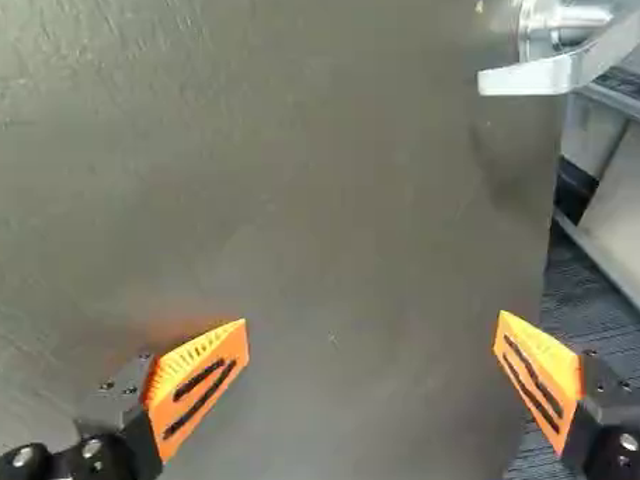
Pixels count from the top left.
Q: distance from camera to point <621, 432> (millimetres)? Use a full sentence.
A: In camera coordinates, point <621, 432> has a depth of 94 millimetres.
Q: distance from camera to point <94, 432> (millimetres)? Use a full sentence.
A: In camera coordinates, point <94, 432> has a depth of 111 millimetres.
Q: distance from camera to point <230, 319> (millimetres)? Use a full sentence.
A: In camera coordinates, point <230, 319> has a depth of 165 millimetres.
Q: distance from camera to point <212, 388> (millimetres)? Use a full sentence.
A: In camera coordinates, point <212, 388> has a depth of 162 millimetres.
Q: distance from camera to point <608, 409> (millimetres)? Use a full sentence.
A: In camera coordinates, point <608, 409> has a depth of 99 millimetres.
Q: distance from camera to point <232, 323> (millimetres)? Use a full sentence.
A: In camera coordinates, point <232, 323> has a depth of 165 millimetres.
